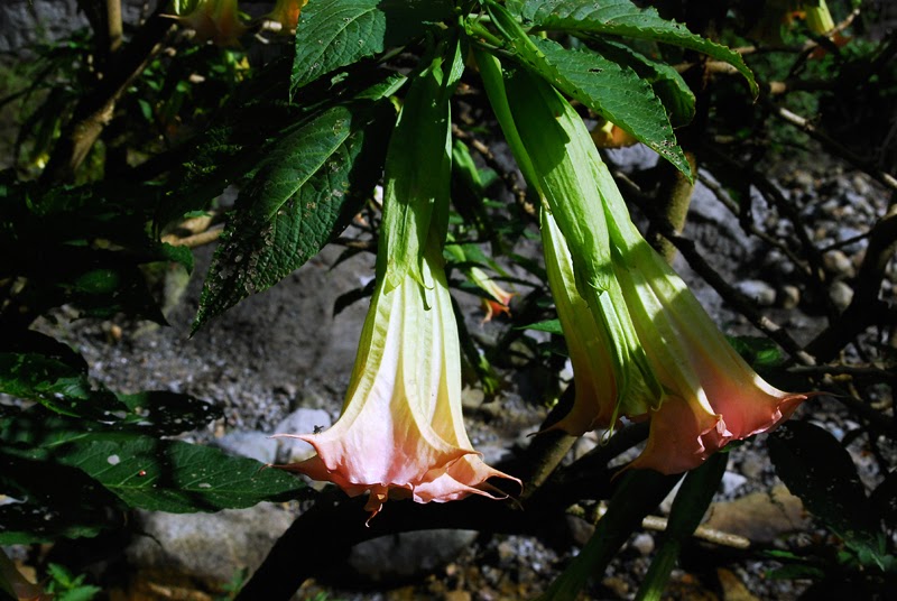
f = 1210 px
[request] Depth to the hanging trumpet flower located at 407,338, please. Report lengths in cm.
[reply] 66.9 centimeters
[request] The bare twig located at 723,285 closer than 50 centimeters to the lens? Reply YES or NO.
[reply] NO
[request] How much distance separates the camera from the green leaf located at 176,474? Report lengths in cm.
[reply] 88.8 centimeters
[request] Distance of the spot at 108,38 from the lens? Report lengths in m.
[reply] 1.103 meters
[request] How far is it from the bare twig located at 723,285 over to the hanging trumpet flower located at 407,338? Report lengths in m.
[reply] 0.305 meters
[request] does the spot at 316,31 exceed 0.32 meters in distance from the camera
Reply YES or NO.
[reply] YES
